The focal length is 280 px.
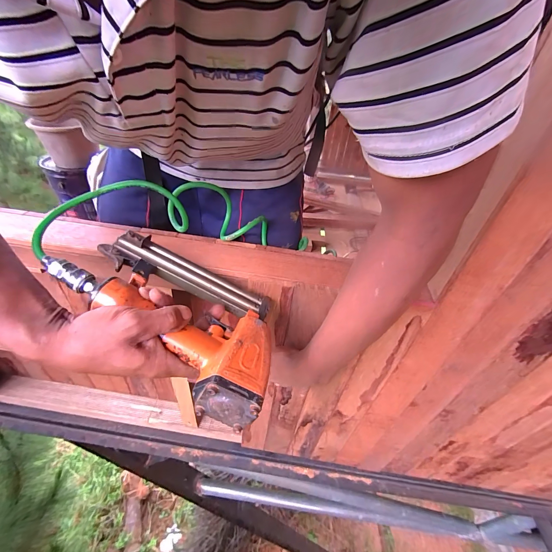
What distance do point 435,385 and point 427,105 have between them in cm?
48.0

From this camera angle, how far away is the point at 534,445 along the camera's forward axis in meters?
0.583

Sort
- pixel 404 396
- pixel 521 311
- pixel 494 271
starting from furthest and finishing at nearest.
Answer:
pixel 404 396, pixel 521 311, pixel 494 271

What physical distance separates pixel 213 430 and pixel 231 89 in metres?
0.827

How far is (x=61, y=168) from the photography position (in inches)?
50.42

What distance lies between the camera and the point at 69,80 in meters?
0.183

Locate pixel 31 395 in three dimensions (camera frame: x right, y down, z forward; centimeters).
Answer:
(-71.9, 35.2, 81.6)

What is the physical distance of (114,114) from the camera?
0.718 feet

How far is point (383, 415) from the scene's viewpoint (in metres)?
0.576

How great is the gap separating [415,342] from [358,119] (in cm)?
36.0

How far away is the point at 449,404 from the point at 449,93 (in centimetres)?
55.7

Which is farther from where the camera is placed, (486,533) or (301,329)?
(486,533)

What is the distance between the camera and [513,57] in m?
0.146

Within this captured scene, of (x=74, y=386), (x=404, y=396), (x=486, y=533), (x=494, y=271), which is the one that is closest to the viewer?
(x=494, y=271)

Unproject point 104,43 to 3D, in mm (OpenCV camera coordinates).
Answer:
(-99, -135, 161)

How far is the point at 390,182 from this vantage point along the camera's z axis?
0.707 feet

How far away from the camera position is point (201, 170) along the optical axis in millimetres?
457

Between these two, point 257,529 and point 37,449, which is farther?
point 37,449

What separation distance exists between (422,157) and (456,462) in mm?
815

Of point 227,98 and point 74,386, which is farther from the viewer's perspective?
point 74,386

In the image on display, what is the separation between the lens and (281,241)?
51.1 cm

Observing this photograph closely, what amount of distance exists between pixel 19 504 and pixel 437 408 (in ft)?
7.385

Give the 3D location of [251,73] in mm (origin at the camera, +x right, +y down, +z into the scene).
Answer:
(-18, -145, 198)
